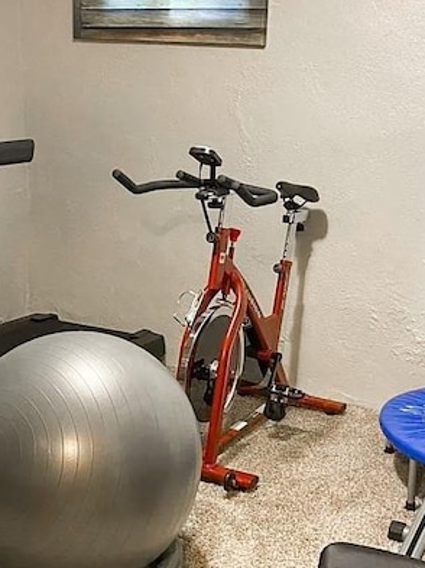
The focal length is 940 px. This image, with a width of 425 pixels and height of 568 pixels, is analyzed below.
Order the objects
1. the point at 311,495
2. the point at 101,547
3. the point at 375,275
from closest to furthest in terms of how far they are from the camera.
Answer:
1. the point at 101,547
2. the point at 311,495
3. the point at 375,275

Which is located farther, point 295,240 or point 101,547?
point 295,240

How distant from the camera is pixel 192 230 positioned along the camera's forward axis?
4.31 meters

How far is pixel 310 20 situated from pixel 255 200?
835mm

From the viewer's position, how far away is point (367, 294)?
399 cm

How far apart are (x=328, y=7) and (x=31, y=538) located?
2.50 meters

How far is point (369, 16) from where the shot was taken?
378 centimetres

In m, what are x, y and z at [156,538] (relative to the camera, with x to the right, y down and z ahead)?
(-0.15, 0.67, 2.44)

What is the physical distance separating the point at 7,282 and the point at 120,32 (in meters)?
1.34

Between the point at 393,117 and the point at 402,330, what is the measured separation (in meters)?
0.88

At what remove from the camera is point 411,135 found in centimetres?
379

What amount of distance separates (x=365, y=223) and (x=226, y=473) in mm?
1258

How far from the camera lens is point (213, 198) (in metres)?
3.56

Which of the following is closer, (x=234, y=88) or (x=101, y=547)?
(x=101, y=547)

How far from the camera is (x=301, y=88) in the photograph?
156 inches

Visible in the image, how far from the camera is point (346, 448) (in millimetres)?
3701

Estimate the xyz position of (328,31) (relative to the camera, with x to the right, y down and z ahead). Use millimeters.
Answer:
(474, -1029, 3866)

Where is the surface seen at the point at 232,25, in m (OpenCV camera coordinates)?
(0.08, -1.10, 4.06)

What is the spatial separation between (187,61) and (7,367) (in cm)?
212

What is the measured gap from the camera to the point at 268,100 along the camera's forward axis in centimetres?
404

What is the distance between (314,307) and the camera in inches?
162

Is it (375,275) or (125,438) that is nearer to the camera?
(125,438)

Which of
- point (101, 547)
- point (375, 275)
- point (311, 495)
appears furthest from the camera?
point (375, 275)
